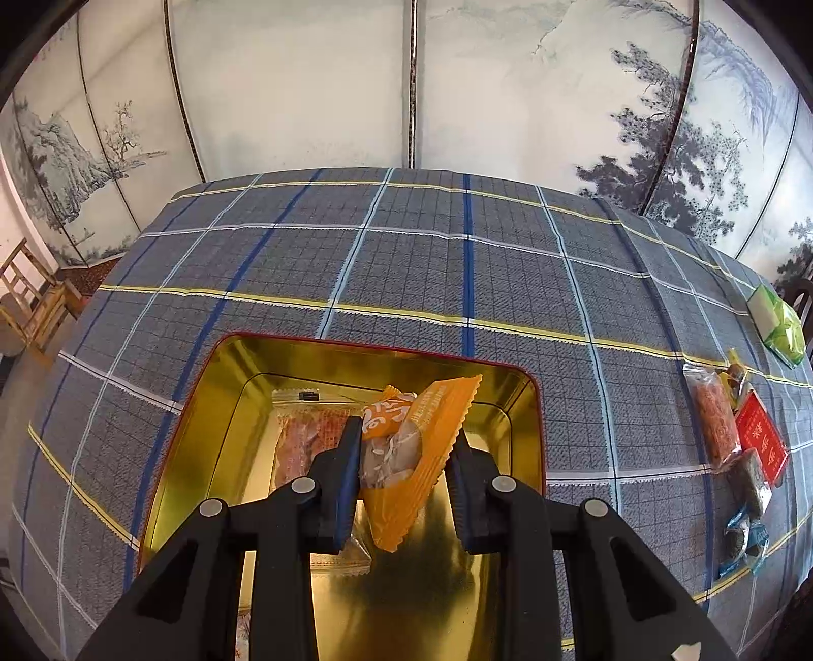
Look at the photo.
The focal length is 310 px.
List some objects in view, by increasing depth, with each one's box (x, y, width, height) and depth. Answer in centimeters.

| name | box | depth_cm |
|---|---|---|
| gold metal tray | [139, 334, 405, 327] | 12.4 |
| clear plastic snack packet | [269, 389, 102, 186] | 15.9 |

